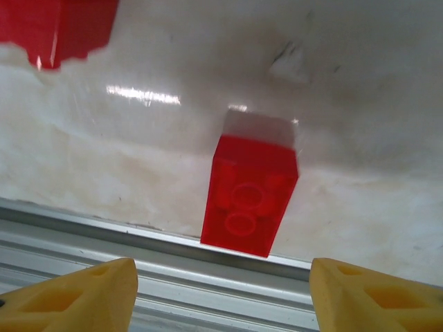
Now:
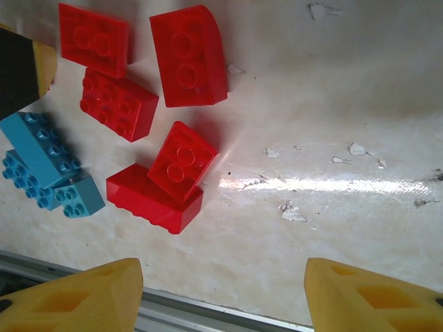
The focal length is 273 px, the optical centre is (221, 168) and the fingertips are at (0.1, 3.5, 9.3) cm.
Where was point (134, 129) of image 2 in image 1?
out of view
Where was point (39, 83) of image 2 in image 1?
out of view
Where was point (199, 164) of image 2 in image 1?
out of view
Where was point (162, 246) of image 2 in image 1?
[21, 120]
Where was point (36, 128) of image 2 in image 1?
out of view
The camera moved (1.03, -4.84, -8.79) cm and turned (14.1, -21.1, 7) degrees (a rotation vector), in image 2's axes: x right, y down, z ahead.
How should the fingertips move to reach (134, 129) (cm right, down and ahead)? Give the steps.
In image 1: out of view, so can't triangulate
Depth by eye ≈ 18.1 cm
Right of the camera = (x − centre x) × depth ÷ focal length = (134 − 221) × 18.1 ÷ 273 = -5.8 cm
Down from the camera = (y − centre y) × depth ÷ focal length = (129 − 168) × 18.1 ÷ 273 = -2.6 cm
From the fingertips = (right, down, depth) − fingertips = (-5.8, -2.6, 18.1) − (0.1, 3.5, 9.3) = (-5.9, -6.1, 8.8) cm
Between the fingers? no
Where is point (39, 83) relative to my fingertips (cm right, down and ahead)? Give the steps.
In image 1: out of view, so can't triangulate
Depth by eye ≈ 17.2 cm
Right of the camera ≈ -11.6 cm
Down from the camera ≈ -5.5 cm
From the fingertips = (right, down, depth) − fingertips = (-11.6, -5.5, 17.2) − (0.1, 3.5, 9.3) = (-11.7, -9.0, 7.9) cm
Between the fingers? no
